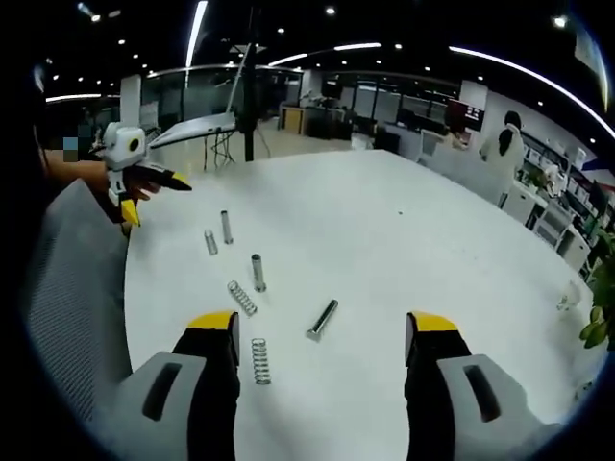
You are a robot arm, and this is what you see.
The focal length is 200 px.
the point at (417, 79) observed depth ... 3.5 m
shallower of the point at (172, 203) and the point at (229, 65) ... The point at (172, 203)
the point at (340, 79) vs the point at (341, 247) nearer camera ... The point at (341, 247)
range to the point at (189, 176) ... 0.6 m
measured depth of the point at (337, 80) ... 4.6 m
